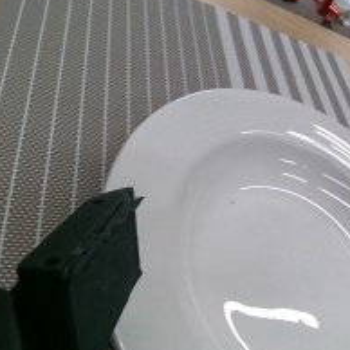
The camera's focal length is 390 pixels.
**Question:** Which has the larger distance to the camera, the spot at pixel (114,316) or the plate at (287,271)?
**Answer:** That would be the plate at (287,271).

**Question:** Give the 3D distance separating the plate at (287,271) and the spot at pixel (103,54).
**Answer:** Best guess: 17.1 cm.

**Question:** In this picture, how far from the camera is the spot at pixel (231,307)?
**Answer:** Depth: 18.1 cm.

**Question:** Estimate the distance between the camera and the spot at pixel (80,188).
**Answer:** I'd estimate 19.4 cm.

